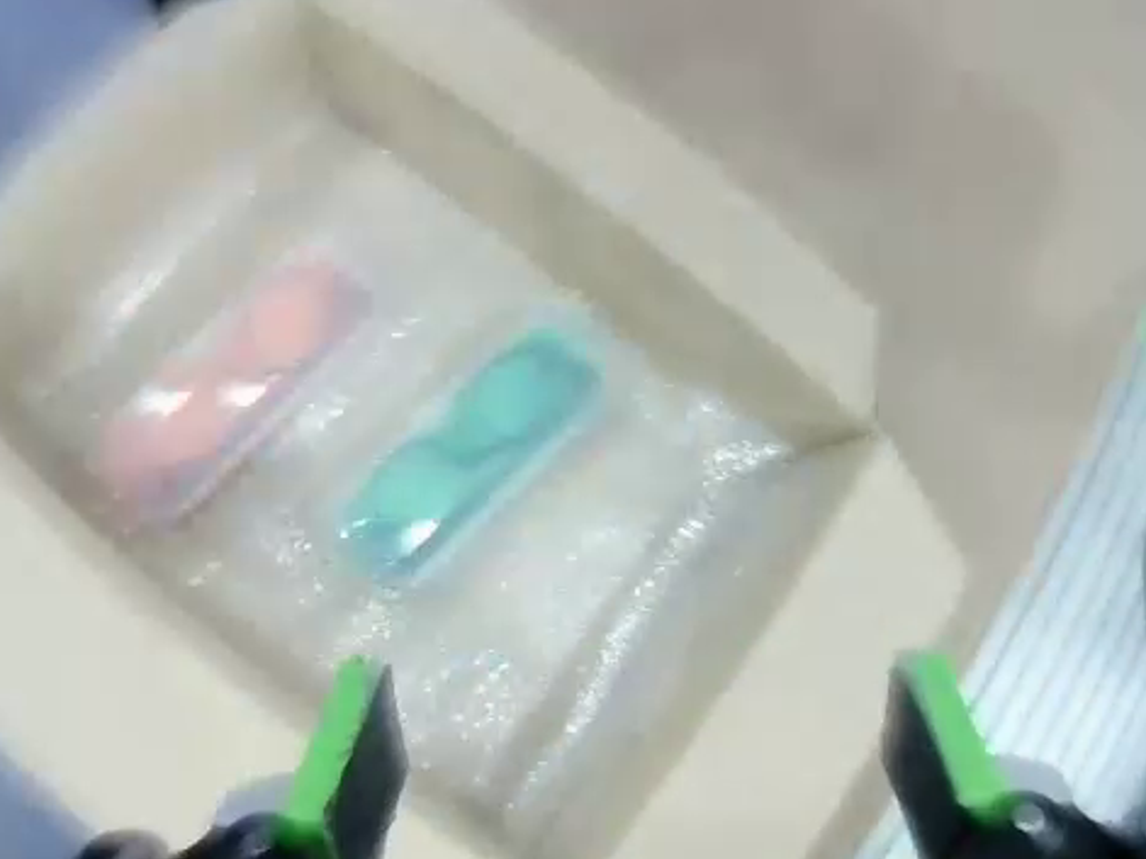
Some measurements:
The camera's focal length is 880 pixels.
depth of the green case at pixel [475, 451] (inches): 17.8
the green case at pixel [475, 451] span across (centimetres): 4.7
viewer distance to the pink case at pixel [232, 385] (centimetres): 42.7
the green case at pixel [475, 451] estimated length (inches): 6.2
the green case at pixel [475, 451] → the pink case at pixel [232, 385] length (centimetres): 13.2
